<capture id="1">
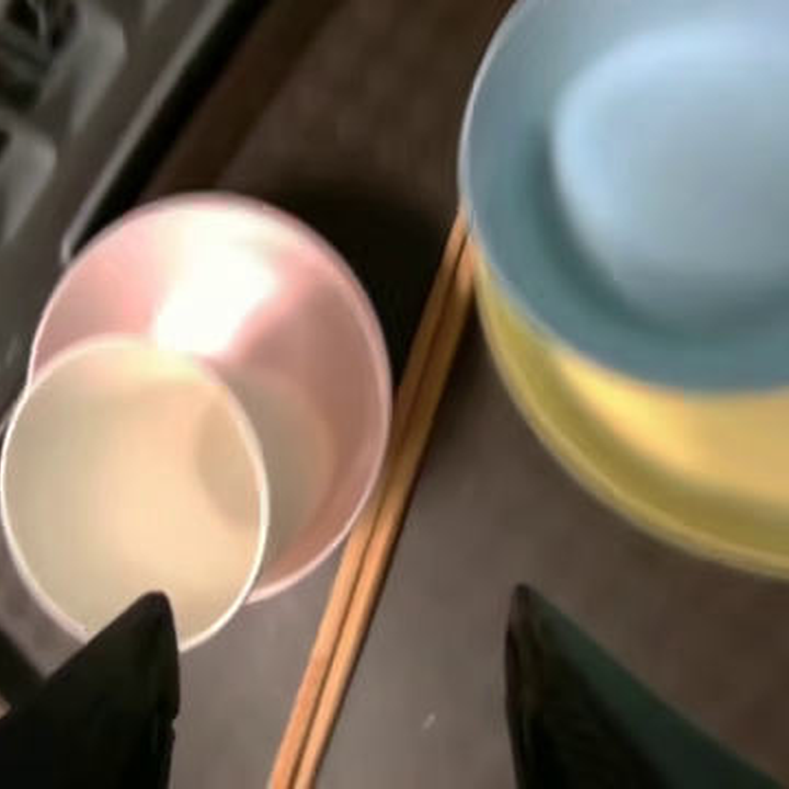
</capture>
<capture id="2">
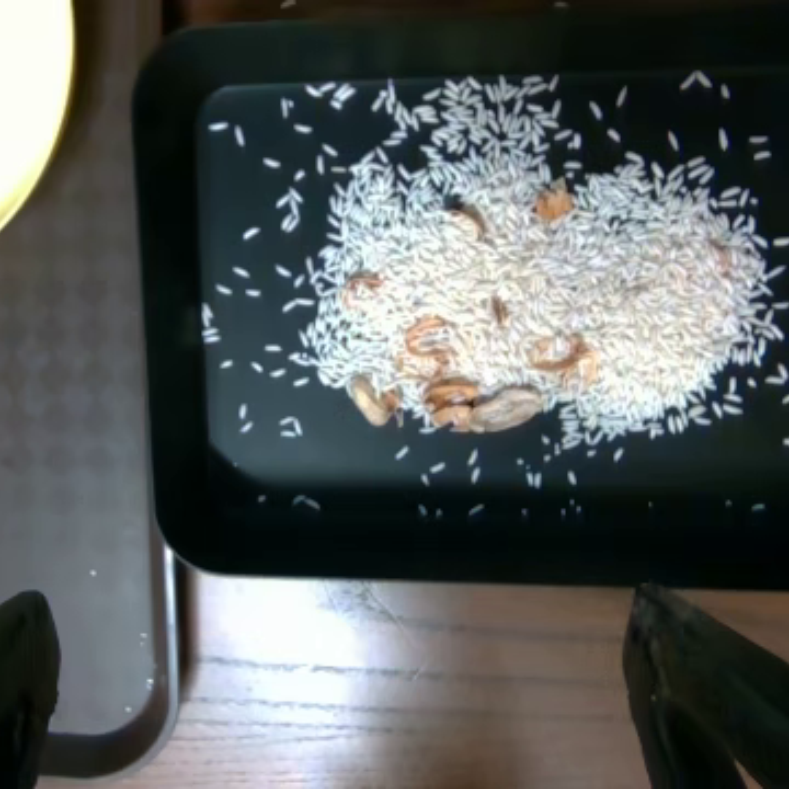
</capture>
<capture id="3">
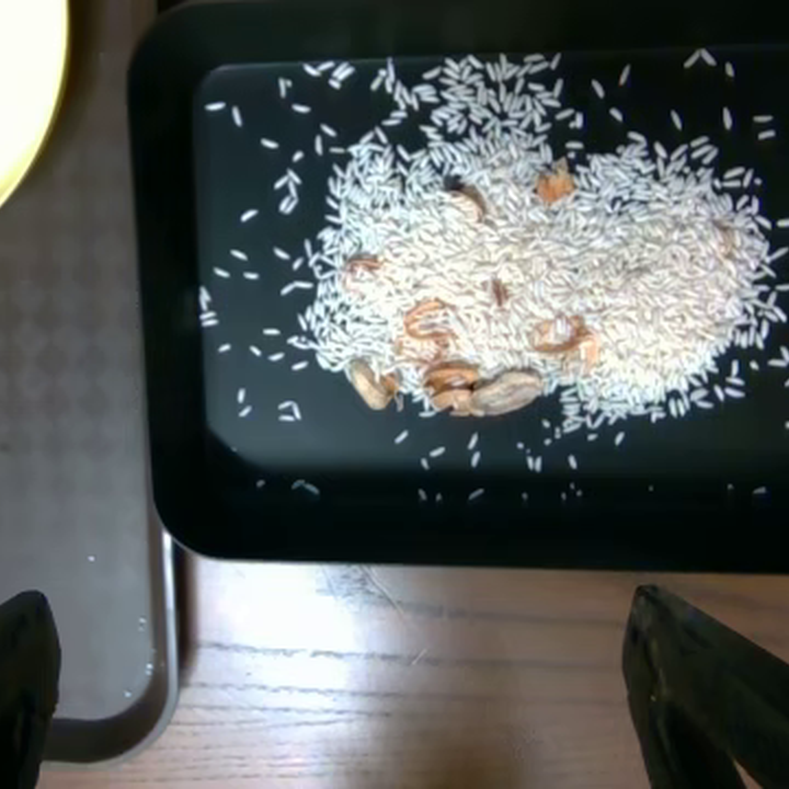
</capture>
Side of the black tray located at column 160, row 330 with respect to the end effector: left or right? left
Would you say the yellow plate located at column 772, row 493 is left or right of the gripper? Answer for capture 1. right
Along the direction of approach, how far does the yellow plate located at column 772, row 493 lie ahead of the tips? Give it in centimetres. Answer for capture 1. 10.1 cm
